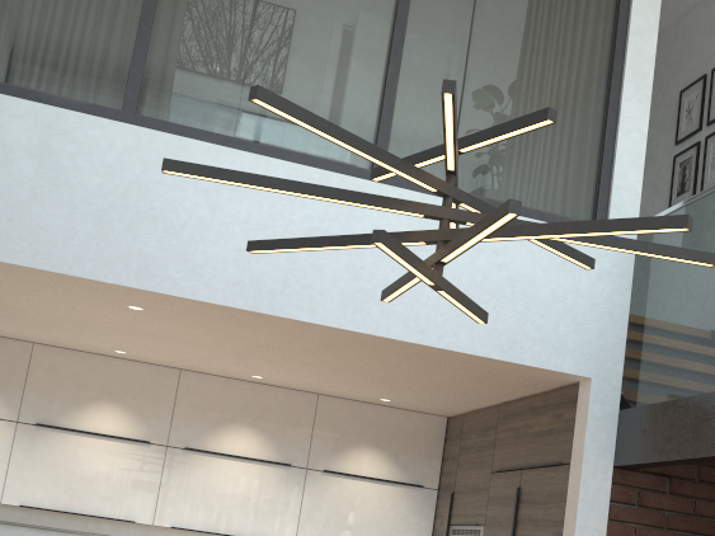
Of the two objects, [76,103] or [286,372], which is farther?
[286,372]

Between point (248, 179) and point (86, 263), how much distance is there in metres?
2.56

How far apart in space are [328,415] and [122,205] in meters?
2.58

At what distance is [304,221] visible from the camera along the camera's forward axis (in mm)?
5045

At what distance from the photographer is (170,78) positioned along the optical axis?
509 centimetres

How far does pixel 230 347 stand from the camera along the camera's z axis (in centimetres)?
586

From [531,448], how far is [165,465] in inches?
89.1

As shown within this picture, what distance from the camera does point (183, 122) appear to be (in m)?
5.06

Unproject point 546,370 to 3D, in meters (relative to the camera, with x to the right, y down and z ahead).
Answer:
(0.89, 0.48, 5.21)

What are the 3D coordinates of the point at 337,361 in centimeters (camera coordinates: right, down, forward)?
(-10, 48, 580)

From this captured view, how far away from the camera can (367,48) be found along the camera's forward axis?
5.36 m

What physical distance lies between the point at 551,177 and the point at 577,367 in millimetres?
938

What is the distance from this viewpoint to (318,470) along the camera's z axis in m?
6.92

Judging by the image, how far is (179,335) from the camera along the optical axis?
18.9ft

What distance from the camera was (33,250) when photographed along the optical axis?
4730mm

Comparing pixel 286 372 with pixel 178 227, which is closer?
pixel 178 227

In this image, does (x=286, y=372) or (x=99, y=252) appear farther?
(x=286, y=372)

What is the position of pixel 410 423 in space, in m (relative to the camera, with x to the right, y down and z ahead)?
(0.34, 0.99, 7.13)

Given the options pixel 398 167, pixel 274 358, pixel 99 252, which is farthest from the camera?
pixel 274 358

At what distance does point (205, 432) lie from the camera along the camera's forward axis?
6800mm

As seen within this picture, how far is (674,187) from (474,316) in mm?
5562

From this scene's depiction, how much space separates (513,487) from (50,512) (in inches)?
112

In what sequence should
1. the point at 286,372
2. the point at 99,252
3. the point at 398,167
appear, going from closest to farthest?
1. the point at 398,167
2. the point at 99,252
3. the point at 286,372
